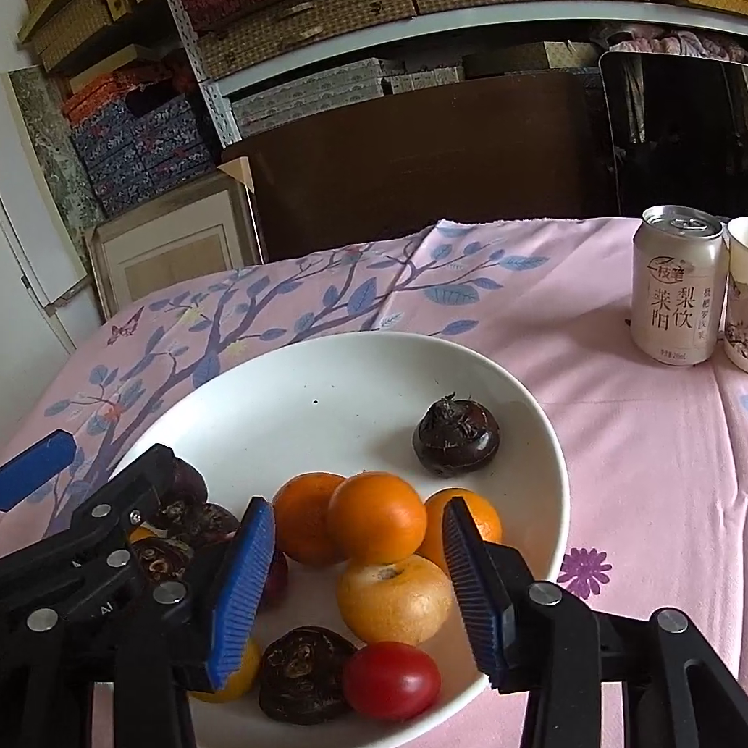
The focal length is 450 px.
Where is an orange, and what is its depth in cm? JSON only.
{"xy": [376, 518], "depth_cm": 15.2}
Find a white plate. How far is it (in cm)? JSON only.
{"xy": [329, 381], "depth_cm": 30.3}
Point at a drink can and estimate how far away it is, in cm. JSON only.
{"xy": [678, 287], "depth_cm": 20.3}
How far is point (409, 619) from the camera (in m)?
0.141
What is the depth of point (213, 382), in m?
0.301
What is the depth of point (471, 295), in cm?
35.0
